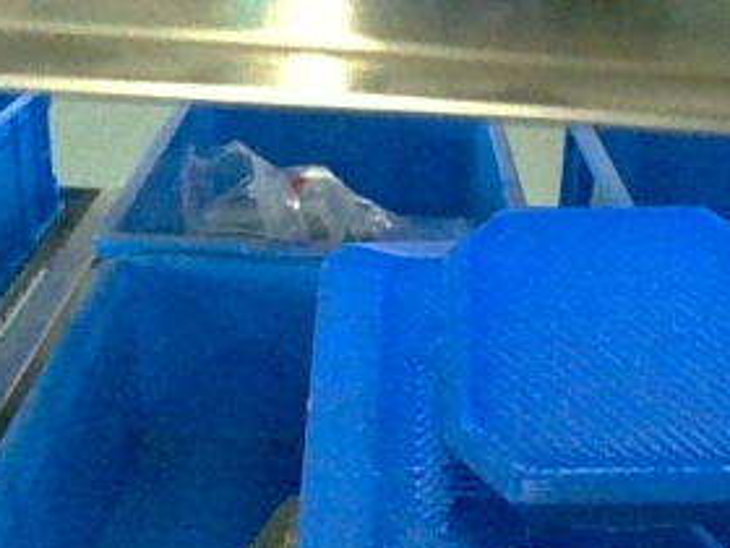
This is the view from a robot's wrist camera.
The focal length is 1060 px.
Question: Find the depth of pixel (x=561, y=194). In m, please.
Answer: Looks like 1.141 m.

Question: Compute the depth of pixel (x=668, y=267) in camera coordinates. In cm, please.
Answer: Approximately 7.7 cm.

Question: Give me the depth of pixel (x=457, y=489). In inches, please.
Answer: It's roughly 2.8 in from the lens.

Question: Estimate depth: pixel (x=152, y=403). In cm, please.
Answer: The depth is 84.2 cm.

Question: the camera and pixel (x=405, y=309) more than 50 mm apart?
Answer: yep

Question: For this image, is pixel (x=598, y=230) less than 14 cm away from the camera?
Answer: yep

